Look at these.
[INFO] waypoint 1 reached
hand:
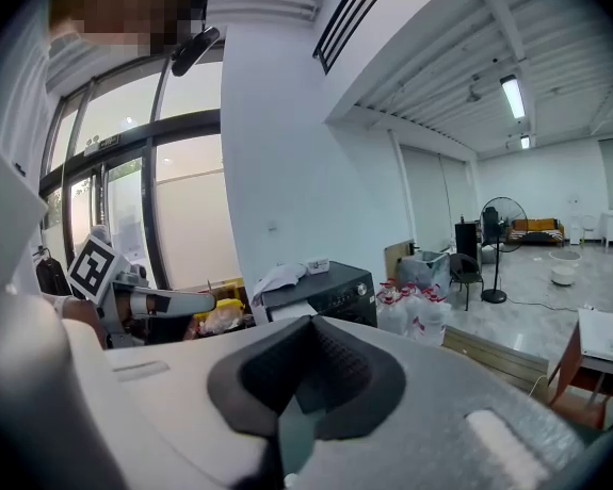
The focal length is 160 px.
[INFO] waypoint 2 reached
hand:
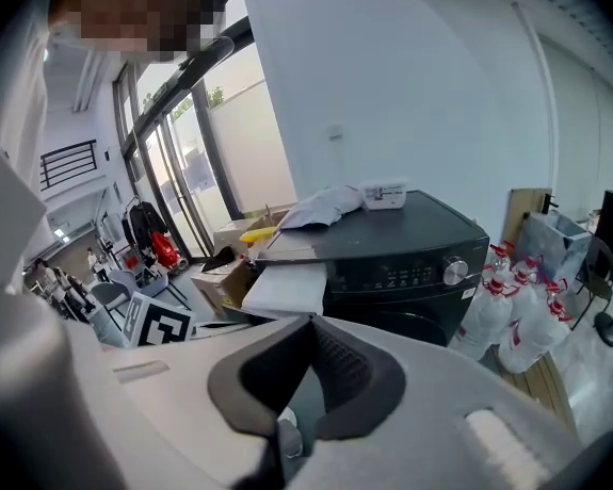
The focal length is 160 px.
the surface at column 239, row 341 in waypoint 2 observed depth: 7 centimetres
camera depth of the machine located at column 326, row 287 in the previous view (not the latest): 78 centimetres
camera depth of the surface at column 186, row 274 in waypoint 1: 155 centimetres
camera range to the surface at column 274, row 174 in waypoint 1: 148 centimetres
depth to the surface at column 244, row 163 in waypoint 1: 138 centimetres
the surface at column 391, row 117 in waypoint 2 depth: 75 centimetres
